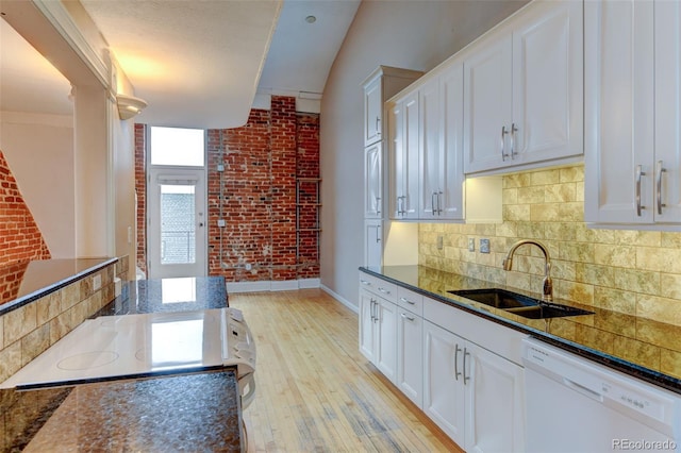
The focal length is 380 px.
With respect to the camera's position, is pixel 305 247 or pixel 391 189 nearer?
pixel 391 189

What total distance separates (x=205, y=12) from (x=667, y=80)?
7.55 feet

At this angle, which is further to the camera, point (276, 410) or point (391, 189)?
point (391, 189)

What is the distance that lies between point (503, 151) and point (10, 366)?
2320 mm

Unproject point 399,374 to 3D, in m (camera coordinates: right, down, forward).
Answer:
(0.44, 1.10, 2.81)

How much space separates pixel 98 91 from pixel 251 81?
135 centimetres

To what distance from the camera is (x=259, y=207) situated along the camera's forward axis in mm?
7191

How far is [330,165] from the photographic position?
6.79 meters

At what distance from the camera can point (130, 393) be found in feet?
3.39

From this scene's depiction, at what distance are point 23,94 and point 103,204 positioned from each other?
8.72ft

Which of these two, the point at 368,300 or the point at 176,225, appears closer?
the point at 368,300

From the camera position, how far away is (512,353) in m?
1.73

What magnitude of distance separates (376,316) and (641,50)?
2459 millimetres

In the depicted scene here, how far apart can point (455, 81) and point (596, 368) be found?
76.5 inches

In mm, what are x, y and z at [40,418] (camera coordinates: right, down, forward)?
(-713, 457, 905)

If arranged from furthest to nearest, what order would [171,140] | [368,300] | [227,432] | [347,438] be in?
[171,140], [368,300], [347,438], [227,432]

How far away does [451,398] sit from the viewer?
7.18ft

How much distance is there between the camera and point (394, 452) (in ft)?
7.43

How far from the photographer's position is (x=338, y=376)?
3.37 meters

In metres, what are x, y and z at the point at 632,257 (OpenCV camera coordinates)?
(1.36, 0.15, 1.77)

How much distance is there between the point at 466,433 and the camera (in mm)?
2057

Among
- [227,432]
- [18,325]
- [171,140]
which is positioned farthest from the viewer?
[171,140]

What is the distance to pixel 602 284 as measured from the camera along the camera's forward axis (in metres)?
1.91
